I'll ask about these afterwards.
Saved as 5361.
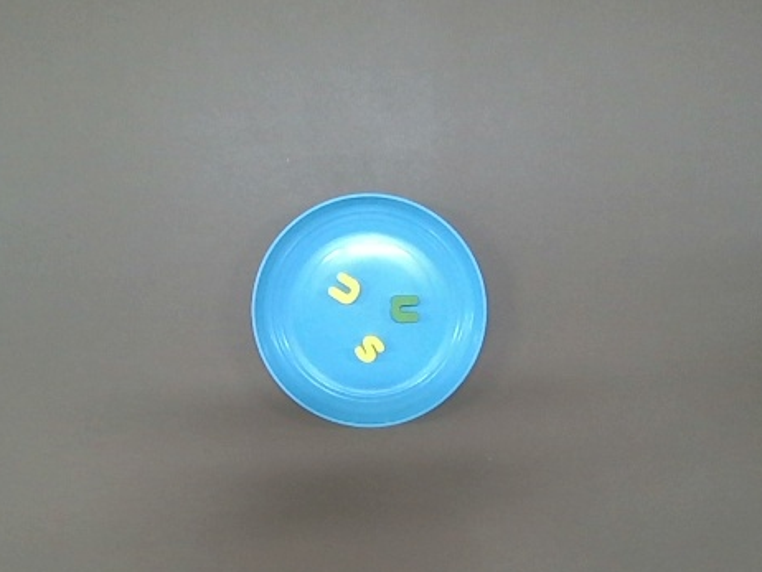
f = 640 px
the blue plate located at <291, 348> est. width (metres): 0.198
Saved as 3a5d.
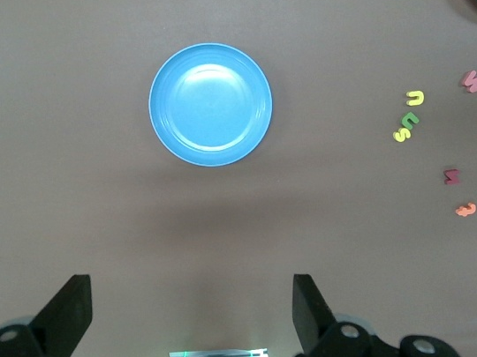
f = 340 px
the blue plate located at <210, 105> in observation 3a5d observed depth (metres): 0.568
